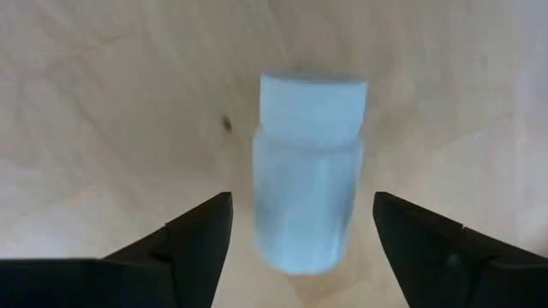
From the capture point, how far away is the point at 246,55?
0.106 m

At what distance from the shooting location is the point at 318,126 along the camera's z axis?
9.2 centimetres

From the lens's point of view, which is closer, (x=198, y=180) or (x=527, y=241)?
(x=198, y=180)

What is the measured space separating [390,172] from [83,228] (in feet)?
0.490

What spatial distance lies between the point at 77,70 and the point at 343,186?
106 millimetres

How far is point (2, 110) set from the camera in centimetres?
10.0

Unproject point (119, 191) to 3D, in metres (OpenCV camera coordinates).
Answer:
(-0.068, 0.016, 0.121)

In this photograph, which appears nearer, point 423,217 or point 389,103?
point 423,217

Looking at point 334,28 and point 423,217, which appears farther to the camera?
point 334,28

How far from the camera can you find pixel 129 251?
0.061 metres

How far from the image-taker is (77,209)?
4.76 inches

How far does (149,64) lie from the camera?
0.102 m

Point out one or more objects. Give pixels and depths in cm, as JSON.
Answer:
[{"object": "small white bottle", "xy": [308, 180], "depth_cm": 9.8}]

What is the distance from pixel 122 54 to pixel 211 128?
1.64 inches

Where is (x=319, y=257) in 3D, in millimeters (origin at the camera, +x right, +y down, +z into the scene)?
(18, 41, 109)

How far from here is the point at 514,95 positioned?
0.135 metres

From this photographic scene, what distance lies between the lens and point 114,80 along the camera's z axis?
0.336 feet

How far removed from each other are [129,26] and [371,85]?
97mm
